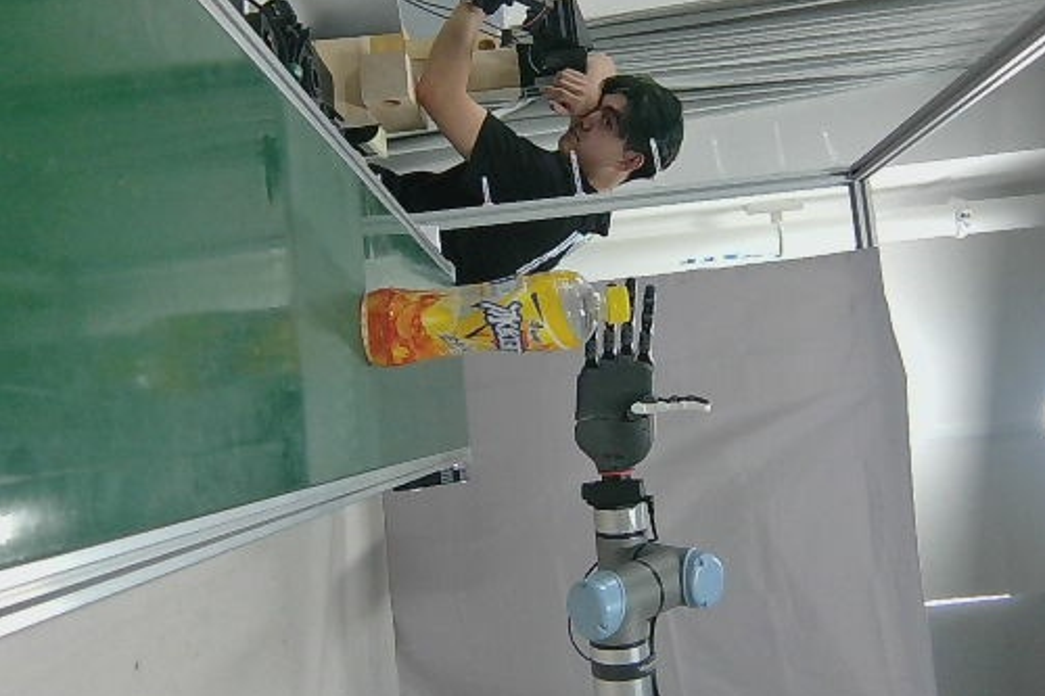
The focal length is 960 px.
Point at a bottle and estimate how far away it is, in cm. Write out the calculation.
Position in the image: (536, 312)
Endpoints: (492, 284), (499, 350)
Size in pixels = √((499 − 492)² + (350 − 284)²) = 66 px
True size ≈ 5.7 cm
Distance = focal length × true size ÷ size in pixels = 960 × 5.7 ÷ 66 = 82.9 cm
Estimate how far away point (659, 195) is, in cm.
173.1
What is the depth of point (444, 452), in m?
1.169
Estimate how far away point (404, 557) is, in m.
1.696
